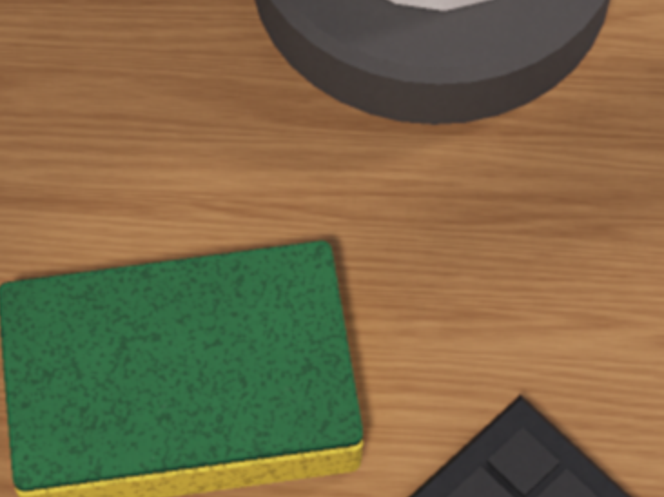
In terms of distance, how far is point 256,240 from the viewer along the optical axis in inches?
26.87

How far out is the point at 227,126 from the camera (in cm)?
70.3

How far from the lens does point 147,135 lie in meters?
0.701

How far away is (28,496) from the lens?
2.030ft

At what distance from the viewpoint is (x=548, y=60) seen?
2.247ft
